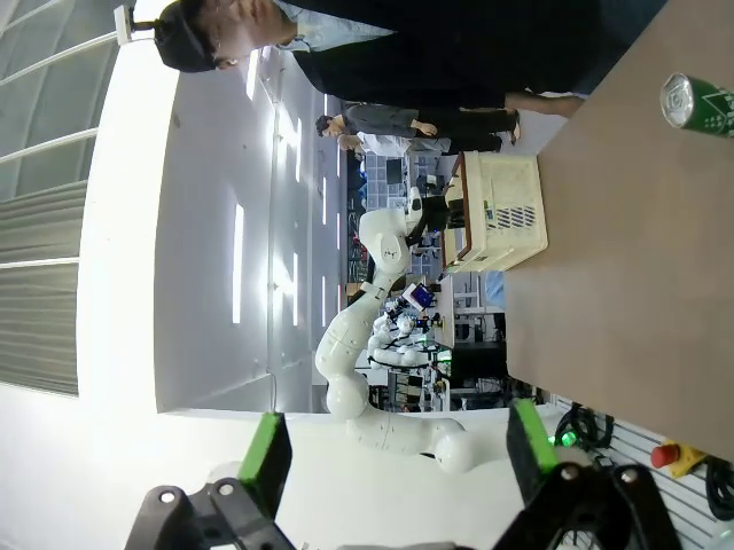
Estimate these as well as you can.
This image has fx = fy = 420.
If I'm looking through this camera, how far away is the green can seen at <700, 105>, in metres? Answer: Around 0.27 m
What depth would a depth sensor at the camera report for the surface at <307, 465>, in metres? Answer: Around 2.00 m
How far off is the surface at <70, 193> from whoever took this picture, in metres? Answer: Around 2.44 m
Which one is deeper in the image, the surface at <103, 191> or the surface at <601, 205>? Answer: The surface at <103, 191>
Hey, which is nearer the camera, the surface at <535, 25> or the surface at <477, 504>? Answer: The surface at <535, 25>
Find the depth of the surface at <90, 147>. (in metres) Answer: Around 3.86 m
